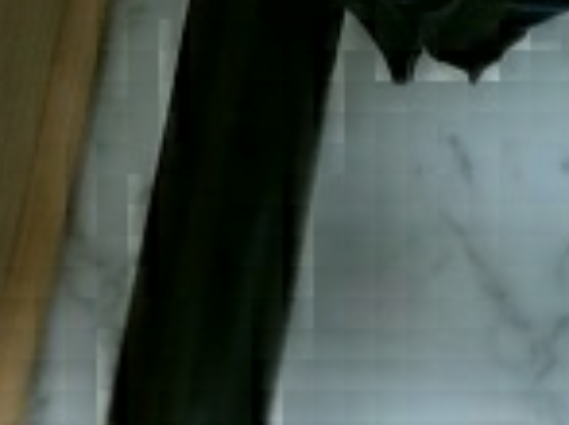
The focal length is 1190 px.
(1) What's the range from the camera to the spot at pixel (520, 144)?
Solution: approx. 22.5 centimetres
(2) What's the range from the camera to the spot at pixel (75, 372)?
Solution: approx. 21.8 centimetres
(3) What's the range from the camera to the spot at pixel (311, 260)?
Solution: approx. 22.3 centimetres
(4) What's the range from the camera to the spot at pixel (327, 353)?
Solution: approx. 21.7 centimetres
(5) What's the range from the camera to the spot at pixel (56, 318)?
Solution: approx. 22.0 centimetres
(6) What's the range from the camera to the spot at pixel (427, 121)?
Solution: approx. 22.8 centimetres
